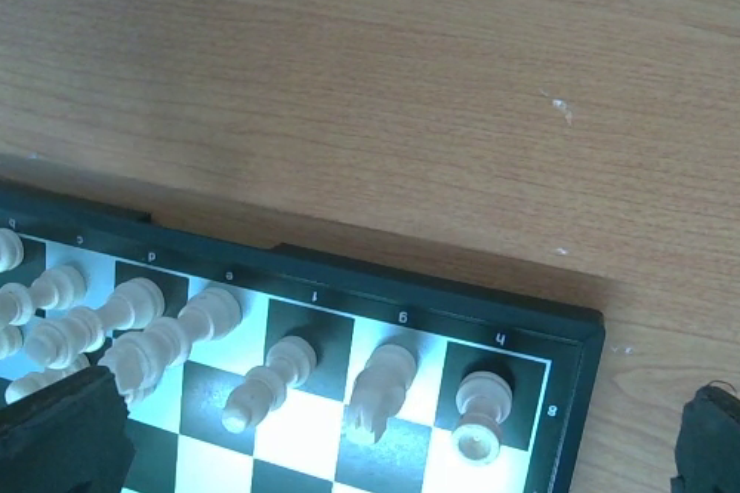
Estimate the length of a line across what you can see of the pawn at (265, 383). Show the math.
Physical size ≈ 1.3 cm
Endpoints: (252, 370), (283, 402)
Size in pixels = √((283 - 252)² + (402 - 370)²) = 45 px
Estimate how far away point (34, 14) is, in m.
0.224
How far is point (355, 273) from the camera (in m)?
0.192
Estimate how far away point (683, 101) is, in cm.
17.3
